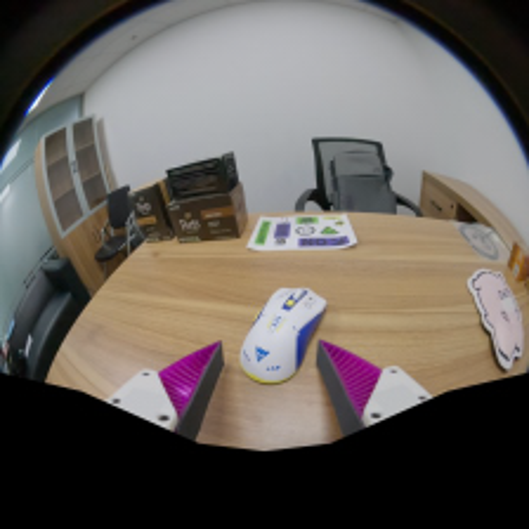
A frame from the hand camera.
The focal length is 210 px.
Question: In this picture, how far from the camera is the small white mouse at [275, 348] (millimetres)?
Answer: about 179mm

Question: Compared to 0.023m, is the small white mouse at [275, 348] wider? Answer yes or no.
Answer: yes

